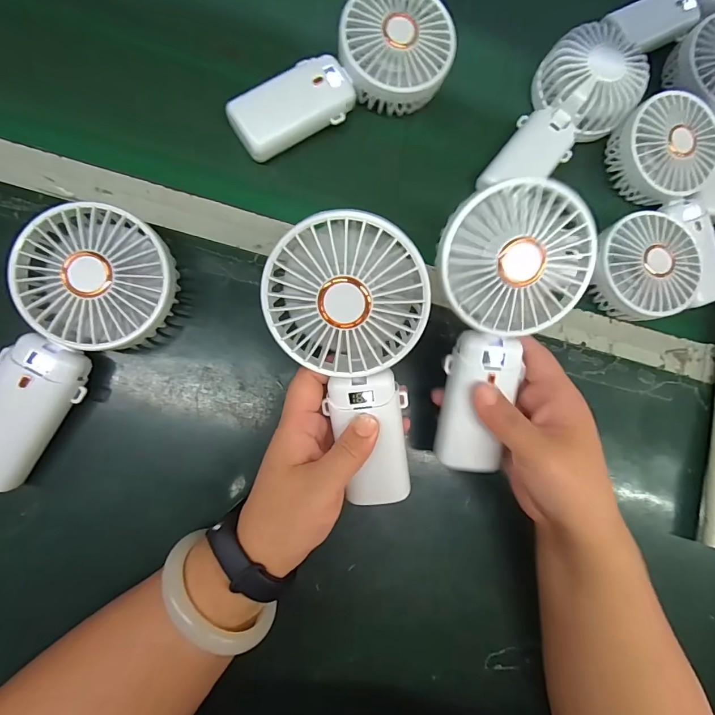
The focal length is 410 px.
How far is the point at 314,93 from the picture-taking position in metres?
0.305

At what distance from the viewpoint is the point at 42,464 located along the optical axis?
0.876ft

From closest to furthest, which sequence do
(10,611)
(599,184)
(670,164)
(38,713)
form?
(38,713) < (10,611) < (670,164) < (599,184)

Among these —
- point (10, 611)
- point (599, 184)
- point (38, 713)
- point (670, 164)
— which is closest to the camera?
point (38, 713)

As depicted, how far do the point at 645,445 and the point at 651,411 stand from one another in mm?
29

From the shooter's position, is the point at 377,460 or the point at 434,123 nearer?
the point at 377,460

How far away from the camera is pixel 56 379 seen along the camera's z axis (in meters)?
0.251

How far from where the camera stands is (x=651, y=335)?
0.371 meters

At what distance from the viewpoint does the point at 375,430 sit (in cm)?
23.9

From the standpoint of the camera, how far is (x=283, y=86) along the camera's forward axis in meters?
0.302

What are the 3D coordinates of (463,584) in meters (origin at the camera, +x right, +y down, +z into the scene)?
(0.084, 0.179, 0.322)

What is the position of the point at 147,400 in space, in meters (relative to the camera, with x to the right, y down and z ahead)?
(-0.147, 0.030, 0.285)

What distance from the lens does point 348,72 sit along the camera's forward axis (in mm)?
316

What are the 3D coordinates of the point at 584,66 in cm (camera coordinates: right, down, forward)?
(18.8, -24.1, 33.6)

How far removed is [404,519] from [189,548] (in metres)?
0.153

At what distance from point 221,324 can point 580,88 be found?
34.9 centimetres

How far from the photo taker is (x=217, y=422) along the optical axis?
0.965 ft

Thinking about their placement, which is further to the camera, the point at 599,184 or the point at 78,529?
the point at 599,184

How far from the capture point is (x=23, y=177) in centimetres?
28.4

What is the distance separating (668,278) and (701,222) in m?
0.079

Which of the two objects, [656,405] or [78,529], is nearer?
[78,529]

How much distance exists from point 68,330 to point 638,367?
0.431 metres

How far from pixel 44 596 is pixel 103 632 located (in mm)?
74
